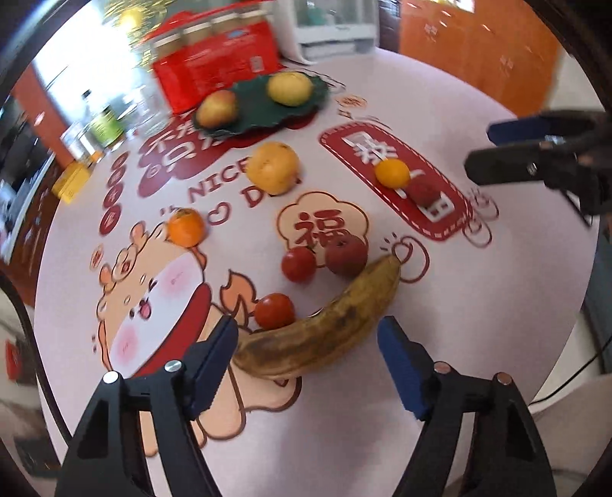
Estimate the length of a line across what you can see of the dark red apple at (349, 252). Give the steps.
Real size ≈ 3.3 cm
Endpoints: (331, 271), (361, 240)
Apparent size = sqrt((361 - 331)^2 + (271 - 240)^2) = 43 px
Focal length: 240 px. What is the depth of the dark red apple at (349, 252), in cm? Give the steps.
Depth = focal length * real size / apparent size = 240 * 3.3 / 43 = 18.4 cm
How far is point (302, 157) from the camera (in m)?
0.264
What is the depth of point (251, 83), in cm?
37.4
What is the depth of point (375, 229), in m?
0.207
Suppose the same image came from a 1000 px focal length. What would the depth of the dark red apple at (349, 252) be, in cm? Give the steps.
Depth = focal length * real size / apparent size = 1000 * 3.3 / 43 = 76.7 cm
